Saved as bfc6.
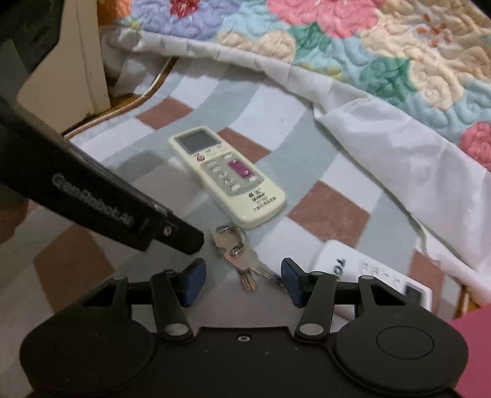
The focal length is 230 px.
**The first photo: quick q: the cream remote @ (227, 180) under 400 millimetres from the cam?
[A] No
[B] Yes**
B

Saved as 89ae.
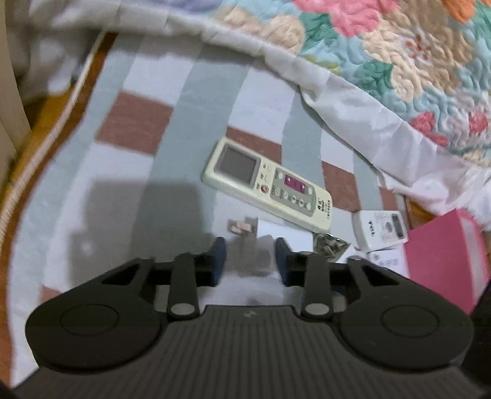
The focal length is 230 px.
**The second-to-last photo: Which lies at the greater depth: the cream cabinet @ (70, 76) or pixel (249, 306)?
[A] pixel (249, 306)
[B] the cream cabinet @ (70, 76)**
B

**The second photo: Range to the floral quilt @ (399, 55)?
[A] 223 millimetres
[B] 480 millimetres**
A

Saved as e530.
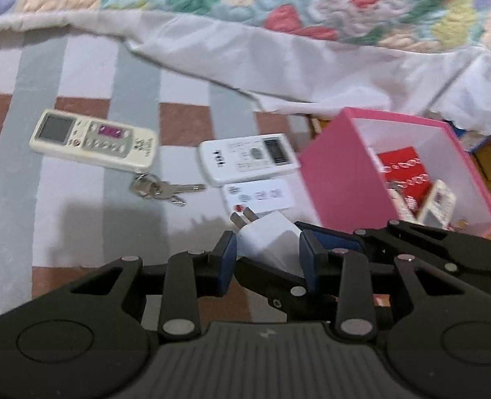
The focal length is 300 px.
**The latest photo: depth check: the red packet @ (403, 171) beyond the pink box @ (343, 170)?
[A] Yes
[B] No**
A

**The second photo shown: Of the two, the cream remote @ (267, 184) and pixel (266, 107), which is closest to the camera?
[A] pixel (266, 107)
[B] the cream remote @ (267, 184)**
B

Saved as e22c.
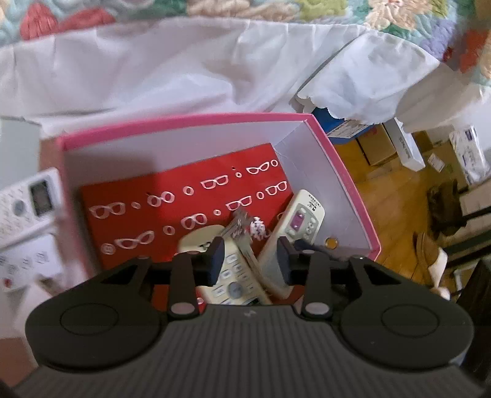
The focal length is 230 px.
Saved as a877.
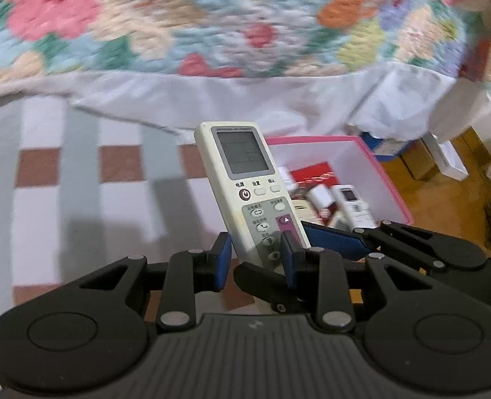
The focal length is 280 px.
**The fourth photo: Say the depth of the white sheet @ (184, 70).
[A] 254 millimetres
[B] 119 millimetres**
A

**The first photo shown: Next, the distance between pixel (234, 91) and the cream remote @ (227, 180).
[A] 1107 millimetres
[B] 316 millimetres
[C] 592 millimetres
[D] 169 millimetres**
D

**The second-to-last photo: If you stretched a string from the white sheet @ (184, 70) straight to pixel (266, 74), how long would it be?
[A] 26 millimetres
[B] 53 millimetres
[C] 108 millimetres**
C

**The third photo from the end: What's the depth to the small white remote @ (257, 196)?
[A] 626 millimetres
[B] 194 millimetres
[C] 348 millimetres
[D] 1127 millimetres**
C

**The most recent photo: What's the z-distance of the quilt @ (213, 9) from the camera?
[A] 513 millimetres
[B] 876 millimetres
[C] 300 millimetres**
C

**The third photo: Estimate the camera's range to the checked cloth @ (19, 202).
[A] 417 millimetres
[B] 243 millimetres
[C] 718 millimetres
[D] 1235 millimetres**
B

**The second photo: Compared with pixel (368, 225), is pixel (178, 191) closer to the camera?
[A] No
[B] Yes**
B

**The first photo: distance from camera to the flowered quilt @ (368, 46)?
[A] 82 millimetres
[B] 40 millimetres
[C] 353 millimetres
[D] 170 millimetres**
D

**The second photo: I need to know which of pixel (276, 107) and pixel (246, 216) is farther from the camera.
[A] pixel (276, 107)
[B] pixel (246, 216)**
A

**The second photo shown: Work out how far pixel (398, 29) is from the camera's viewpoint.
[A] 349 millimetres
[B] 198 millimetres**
B

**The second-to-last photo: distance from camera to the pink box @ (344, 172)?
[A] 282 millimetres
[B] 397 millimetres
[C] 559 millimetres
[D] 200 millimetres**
A

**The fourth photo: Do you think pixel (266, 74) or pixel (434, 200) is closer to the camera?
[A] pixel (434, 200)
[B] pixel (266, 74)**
B

